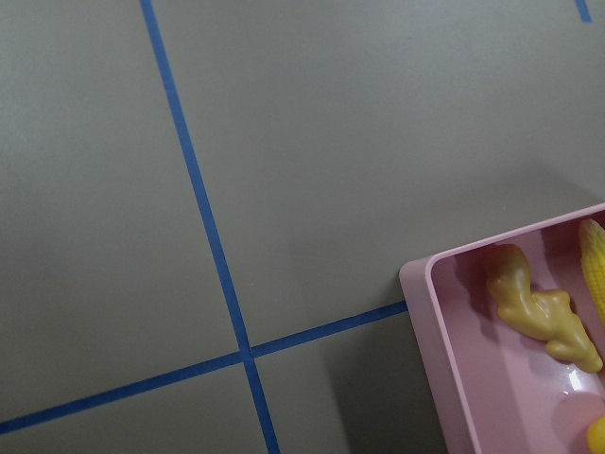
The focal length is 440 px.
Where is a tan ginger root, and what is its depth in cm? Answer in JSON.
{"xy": [541, 316], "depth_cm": 36.6}
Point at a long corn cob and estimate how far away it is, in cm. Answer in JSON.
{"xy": [591, 232], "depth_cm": 37.4}
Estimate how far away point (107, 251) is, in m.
0.38
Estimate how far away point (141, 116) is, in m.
0.39
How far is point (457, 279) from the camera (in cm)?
39.0
